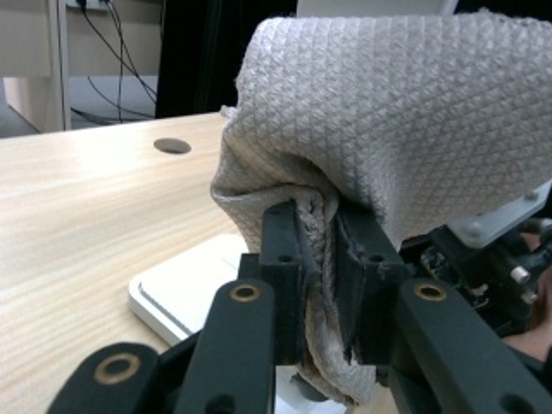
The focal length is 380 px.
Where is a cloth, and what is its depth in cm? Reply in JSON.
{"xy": [414, 116], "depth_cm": 8.4}
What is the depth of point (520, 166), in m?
0.086
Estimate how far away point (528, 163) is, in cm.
8.5
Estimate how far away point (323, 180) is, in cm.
10.0
